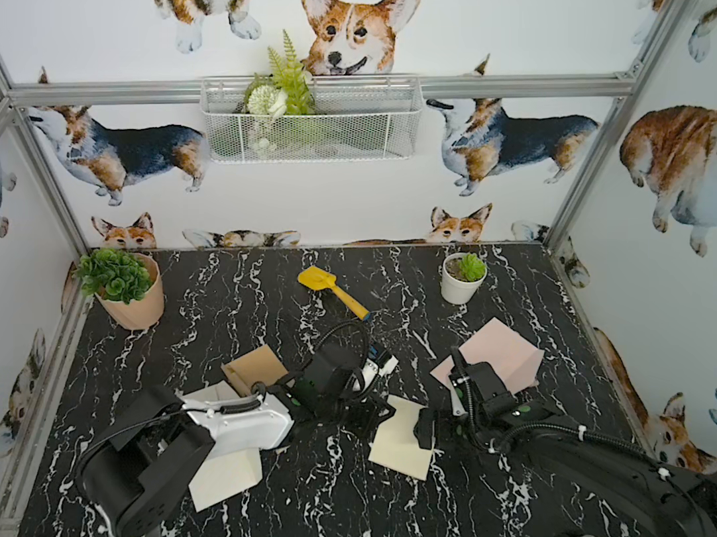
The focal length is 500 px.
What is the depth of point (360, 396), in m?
0.751
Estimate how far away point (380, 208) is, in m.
1.196
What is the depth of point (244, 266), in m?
1.210
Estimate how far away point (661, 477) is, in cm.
48.3
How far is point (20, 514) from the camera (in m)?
0.854
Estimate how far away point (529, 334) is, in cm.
107.4
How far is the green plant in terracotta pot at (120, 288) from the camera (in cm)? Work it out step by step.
True span ≈ 17.3 cm
Endpoints: (120, 247), (120, 328)
Span in the image = 328 - 247 = 81 px
Distance from the camera = focal length × true span / span in the image = 500 × 17.3 / 81 = 106.8 cm
